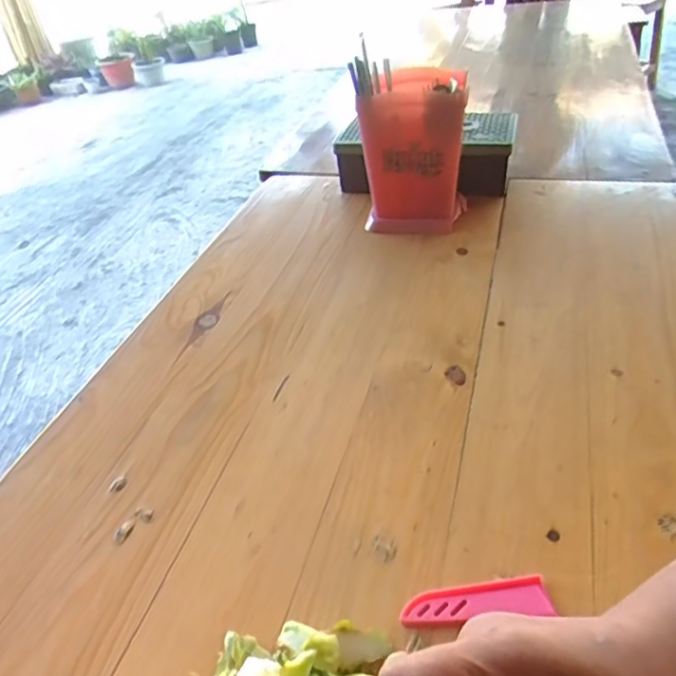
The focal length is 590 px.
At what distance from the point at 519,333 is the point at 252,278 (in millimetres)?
311

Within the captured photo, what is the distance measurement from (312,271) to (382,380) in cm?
19.1

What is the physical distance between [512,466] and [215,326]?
33.5cm

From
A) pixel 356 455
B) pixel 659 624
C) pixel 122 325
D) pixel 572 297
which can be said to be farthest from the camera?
pixel 122 325

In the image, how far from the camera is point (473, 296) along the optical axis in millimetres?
607

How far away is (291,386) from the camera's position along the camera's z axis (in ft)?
1.757

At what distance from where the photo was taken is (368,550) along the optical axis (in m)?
0.394

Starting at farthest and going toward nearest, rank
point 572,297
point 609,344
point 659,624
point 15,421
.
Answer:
point 15,421 → point 572,297 → point 609,344 → point 659,624

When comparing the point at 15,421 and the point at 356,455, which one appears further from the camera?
the point at 15,421

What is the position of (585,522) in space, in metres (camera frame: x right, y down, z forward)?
(0.165, 0.123, 0.392)

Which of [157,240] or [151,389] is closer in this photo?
[151,389]

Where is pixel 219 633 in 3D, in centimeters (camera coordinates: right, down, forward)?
(-7.3, 18.3, 36.4)

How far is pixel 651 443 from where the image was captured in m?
0.432

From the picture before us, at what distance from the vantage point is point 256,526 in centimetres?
41.9

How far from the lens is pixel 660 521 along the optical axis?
0.385 metres

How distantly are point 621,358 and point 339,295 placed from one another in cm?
27.6

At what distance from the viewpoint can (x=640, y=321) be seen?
1.766 feet

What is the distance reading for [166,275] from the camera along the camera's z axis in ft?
7.429

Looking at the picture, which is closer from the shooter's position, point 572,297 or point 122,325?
point 572,297

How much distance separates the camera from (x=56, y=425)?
0.522 metres

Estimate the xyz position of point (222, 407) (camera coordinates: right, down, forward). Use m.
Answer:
(-0.102, 0.062, 0.522)

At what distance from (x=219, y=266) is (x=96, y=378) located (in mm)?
210

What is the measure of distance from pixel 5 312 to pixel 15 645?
218.8 cm
